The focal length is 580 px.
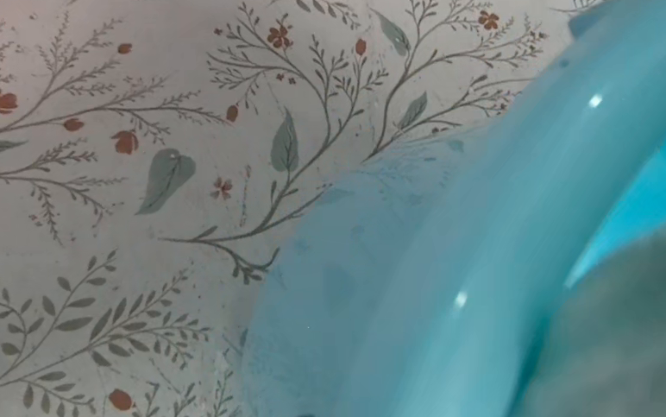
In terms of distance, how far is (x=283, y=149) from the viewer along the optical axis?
0.970 feet

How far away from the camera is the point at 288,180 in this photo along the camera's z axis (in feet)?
0.96

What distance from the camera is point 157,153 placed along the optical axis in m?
0.28

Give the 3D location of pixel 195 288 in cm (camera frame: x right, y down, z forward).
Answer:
(-6.1, 3.1, 26.9)

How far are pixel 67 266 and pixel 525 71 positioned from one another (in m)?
0.27

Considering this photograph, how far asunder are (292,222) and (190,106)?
2.93 inches

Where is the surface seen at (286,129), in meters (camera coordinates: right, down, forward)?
(-0.023, -0.040, 0.299)

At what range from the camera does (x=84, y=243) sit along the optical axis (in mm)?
261

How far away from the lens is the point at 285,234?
0.29 m

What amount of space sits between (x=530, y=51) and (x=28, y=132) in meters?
0.29

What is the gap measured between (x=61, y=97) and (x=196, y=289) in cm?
10.6

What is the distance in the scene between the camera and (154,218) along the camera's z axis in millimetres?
271

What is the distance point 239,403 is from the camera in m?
0.26

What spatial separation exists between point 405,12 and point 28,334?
24.6 cm

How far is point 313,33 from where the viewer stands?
31.8 centimetres

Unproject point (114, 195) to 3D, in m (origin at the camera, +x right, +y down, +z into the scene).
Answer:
(-0.099, -0.007, 0.269)

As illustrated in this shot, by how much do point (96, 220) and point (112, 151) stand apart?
0.03 m

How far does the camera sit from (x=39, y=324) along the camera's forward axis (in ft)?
0.82
